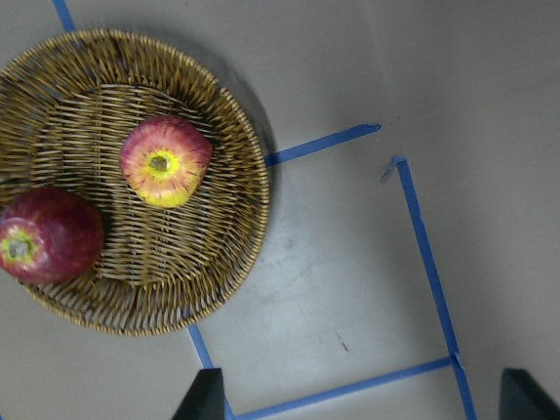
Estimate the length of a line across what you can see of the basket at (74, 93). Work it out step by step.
True span: about 24.8 cm
Opposite edges: (134, 33), (134, 335)
Span in pixels = 335 - 33 = 302 px
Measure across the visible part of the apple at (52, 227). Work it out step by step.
True span: about 7.5 cm
Opposite edges: (52, 188), (52, 282)
Span in pixels = 282 - 188 = 94 px
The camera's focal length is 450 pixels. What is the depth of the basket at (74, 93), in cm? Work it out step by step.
Distance = focal length * true span / span in pixels = 450 * 24.8 / 302 = 37.0 cm
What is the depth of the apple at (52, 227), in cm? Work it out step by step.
Distance = focal length * true span / span in pixels = 450 * 7.5 / 94 = 35.9 cm
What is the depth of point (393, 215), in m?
0.410
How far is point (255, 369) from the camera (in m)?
0.445
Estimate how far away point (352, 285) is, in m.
0.425
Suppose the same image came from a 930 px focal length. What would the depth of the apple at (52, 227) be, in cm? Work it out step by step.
Distance = focal length * true span / span in pixels = 930 * 7.5 / 94 = 74.2 cm
